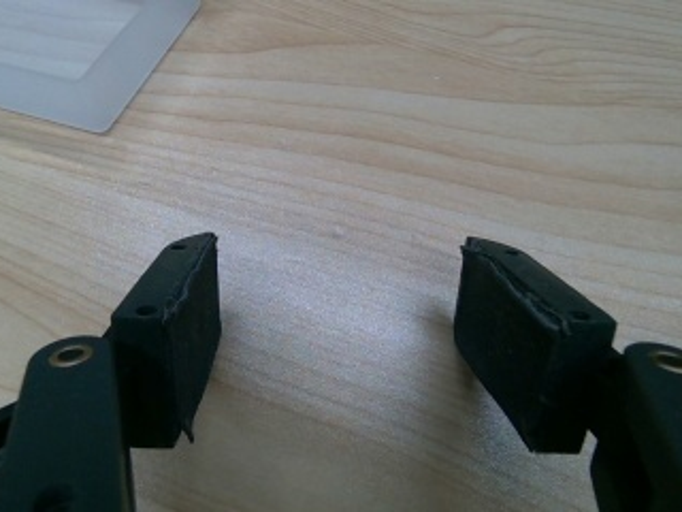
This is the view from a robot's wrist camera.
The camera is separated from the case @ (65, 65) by fourteen centimetres.
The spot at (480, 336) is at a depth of nine centimetres.
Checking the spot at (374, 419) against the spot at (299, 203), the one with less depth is the spot at (374, 419).
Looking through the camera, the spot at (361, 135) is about fourteen centimetres away.
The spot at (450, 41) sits sixteen centimetres from the camera.
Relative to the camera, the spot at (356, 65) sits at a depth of fifteen centimetres.
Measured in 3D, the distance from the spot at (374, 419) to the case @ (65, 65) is fifteen centimetres.
